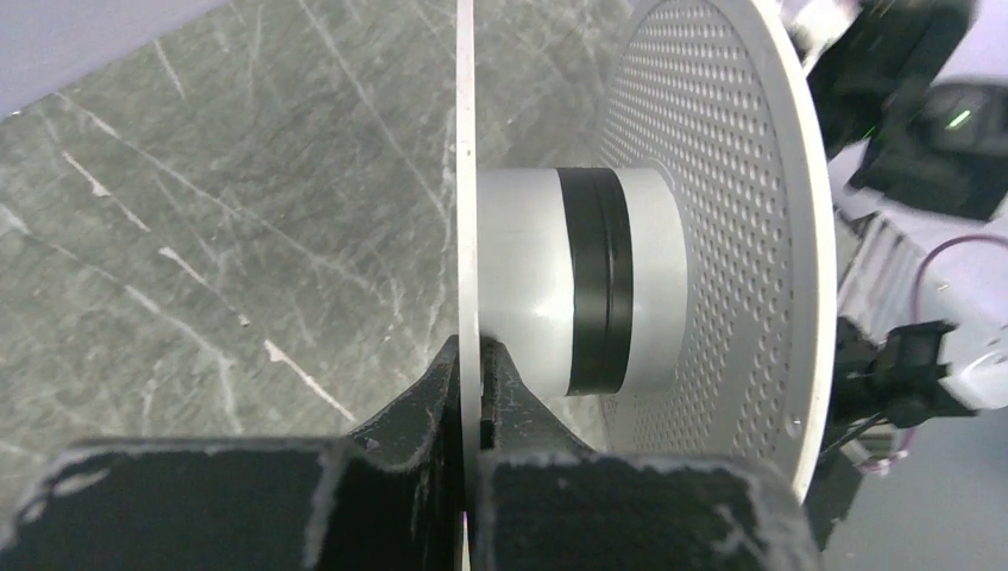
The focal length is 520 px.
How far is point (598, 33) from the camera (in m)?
0.645
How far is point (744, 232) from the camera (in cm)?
12.1
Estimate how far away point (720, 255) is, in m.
0.129
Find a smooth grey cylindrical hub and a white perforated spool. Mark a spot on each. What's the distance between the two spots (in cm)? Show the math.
Smooth grey cylindrical hub: at (583, 246), depth ~ 14.4 cm
White perforated spool: at (709, 112), depth ~ 13.7 cm
Offset across the image ~ 4.9 cm
Depth offset = 14.4 - 13.7 = 0.7 cm
Total distance = sqrt(offset across the image**2 + depth offset**2) = sqrt(4.9**2 + 0.7**2) = 4.9 cm
